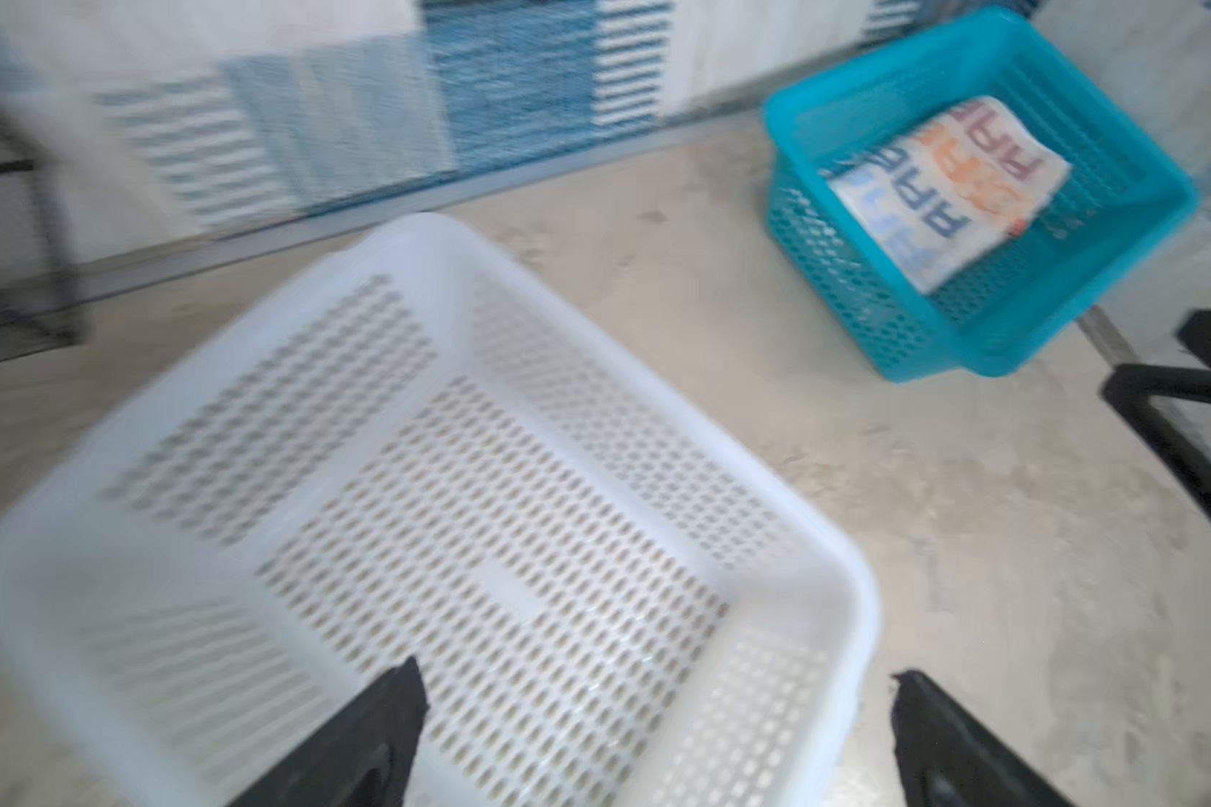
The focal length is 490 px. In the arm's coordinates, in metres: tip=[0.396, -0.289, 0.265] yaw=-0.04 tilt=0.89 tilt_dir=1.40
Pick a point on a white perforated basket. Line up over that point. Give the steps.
White perforated basket: pixel (409, 473)
Where the gripper would land: (592, 664)
Gap right in the image ~ -0.132 m
Gap up in the image ~ 0.117 m
Image right, in the arm's axes = (cos(yaw), sin(yaw)) = (cos(-0.04), sin(-0.04)) = (0.999, -0.040)
Image up, in the arm's axes = (-sin(yaw), cos(yaw)) = (0.040, 0.999)
Move = gap right * image right + gap up * image up = -0.132 * (0.999, -0.040) + 0.117 * (0.040, 0.999) = (-0.127, 0.122) m
New position = tip + move = (0.396, -0.289) + (-0.127, 0.122) = (0.269, -0.167) m
Distance to move = sqrt((-0.127)**2 + 0.122**2) = 0.176 m
Lined up before the move (within 0.02 m)? 0.176 >= 0.02, so no
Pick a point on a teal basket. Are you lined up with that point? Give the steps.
Teal basket: pixel (916, 321)
Where the gripper would land: (592, 664)
Gap right in the image ~ 0.212 m
Gap up in the image ~ 0.201 m
Image right, in the arm's axes = (cos(yaw), sin(yaw)) = (cos(-0.04), sin(-0.04)) = (0.999, -0.040)
Image up, in the arm's axes = (-sin(yaw), cos(yaw)) = (0.040, 0.999)
Move = gap right * image right + gap up * image up = 0.212 * (0.999, -0.040) + 0.201 * (0.040, 0.999) = (0.220, 0.192) m
New position = tip + move = (0.396, -0.289) + (0.220, 0.192) = (0.616, -0.097) m
Distance to move = sqrt(0.220**2 + 0.192**2) = 0.292 m
Lined up (within 0.02 m)? 0.292 >= 0.02, so no
